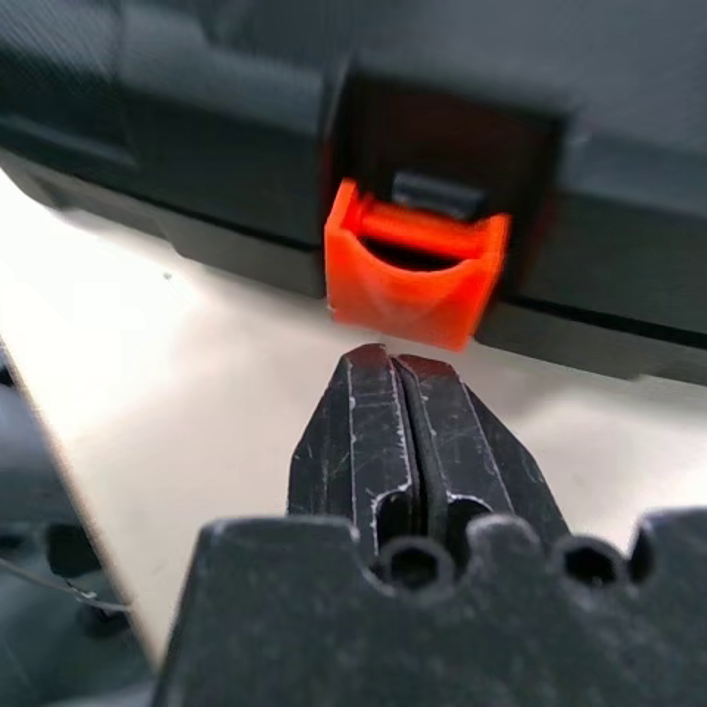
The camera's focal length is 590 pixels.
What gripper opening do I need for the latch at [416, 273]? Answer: About 2.5 cm
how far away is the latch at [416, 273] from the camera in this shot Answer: About 8.2 cm
